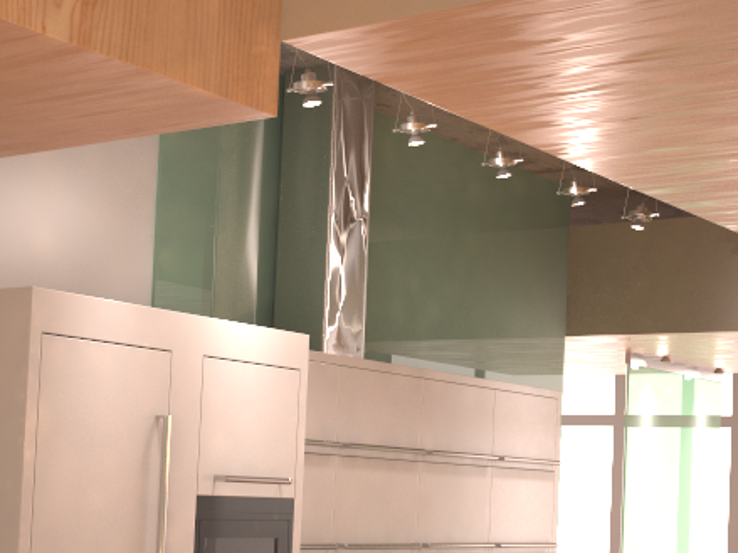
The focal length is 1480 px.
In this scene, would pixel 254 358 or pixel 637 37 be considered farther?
pixel 254 358

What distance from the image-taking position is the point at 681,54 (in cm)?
343

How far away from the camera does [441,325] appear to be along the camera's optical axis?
22.3 feet

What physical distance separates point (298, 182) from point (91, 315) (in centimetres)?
183

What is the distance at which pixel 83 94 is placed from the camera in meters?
3.29

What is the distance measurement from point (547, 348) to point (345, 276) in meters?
2.13

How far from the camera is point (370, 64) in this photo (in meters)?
3.60

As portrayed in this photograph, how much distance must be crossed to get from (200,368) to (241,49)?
53.4 inches

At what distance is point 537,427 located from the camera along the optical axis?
6.69 metres

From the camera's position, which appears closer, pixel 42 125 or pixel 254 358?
pixel 42 125

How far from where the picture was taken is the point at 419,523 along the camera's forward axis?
19.3 feet

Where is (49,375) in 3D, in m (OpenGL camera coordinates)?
(-0.85, -0.26, -3.93)

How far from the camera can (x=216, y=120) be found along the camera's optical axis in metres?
3.47

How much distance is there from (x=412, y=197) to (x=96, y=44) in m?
3.75

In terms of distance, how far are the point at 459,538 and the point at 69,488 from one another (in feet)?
8.26

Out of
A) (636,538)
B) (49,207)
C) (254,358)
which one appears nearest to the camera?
(254,358)

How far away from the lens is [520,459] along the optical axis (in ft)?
21.2

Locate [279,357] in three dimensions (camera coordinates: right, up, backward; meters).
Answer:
(-0.28, -0.26, -4.73)

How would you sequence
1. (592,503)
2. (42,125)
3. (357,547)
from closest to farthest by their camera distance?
(42,125), (357,547), (592,503)

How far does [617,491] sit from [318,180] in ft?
23.6

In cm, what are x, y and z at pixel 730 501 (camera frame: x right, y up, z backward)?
(284, -177, -1165)

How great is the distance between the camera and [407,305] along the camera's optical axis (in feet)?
21.6

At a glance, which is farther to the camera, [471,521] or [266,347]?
[471,521]
